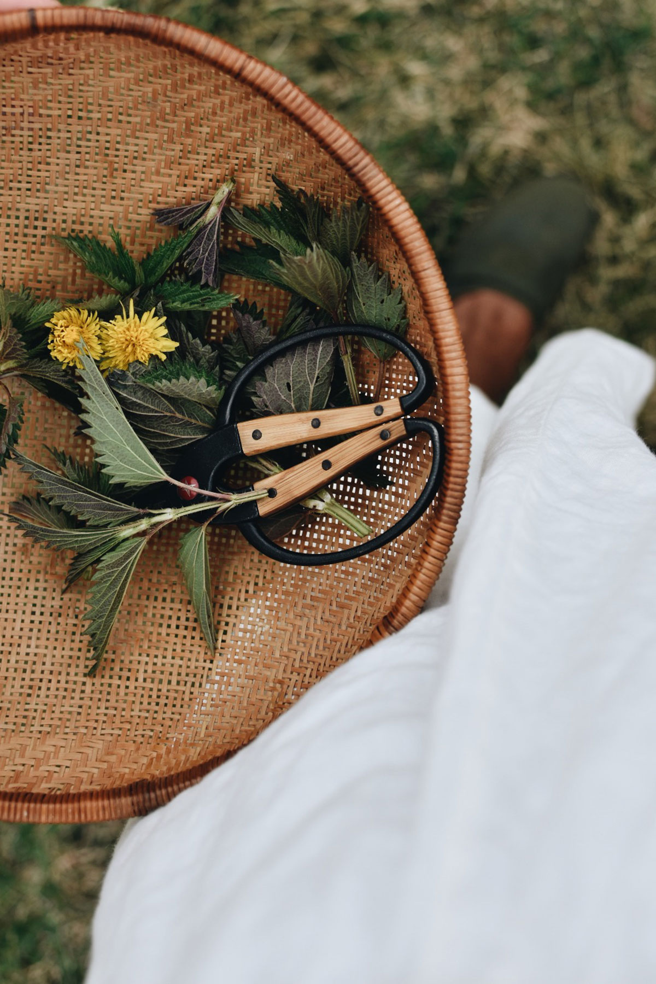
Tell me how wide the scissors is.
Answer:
113 mm
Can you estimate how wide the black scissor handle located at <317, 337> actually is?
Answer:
58 mm
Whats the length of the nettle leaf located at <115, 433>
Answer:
71 mm
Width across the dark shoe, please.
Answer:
87 mm
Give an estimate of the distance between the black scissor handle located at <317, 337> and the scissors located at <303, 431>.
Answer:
53 mm
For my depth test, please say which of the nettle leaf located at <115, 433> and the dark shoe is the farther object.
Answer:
the dark shoe
